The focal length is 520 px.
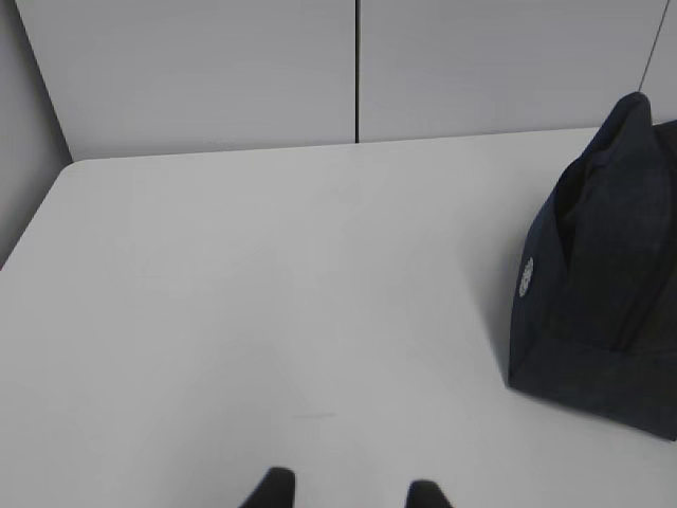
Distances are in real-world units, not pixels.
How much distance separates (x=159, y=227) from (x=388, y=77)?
356 mm

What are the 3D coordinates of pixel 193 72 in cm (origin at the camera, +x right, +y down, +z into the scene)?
(-18.7, -21.2, 67.3)

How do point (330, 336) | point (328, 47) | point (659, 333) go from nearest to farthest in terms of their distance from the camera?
point (659, 333) → point (330, 336) → point (328, 47)

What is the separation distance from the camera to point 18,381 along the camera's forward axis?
457mm

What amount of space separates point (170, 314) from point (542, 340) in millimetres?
335

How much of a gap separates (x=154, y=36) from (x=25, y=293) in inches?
13.16

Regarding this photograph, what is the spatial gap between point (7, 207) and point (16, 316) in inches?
7.40

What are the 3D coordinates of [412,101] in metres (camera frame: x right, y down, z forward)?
(0.102, -0.190, 0.728)

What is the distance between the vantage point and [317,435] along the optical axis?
40.6 cm

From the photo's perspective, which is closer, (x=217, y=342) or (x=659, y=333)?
(x=659, y=333)

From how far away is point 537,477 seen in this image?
0.373m

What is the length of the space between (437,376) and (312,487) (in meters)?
0.136

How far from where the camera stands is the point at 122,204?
0.649 meters

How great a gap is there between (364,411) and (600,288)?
7.86 inches

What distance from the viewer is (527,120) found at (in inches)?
29.70

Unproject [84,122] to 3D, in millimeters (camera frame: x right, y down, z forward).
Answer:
(-346, -156, 713)

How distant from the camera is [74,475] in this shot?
0.391 meters

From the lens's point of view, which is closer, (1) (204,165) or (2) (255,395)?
(2) (255,395)

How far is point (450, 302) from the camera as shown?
50.0cm

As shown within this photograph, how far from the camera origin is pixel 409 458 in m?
0.389

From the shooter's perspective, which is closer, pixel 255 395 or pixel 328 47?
pixel 255 395

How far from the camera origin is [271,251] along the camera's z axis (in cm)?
56.9

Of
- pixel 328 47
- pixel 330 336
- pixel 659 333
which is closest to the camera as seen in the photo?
pixel 659 333
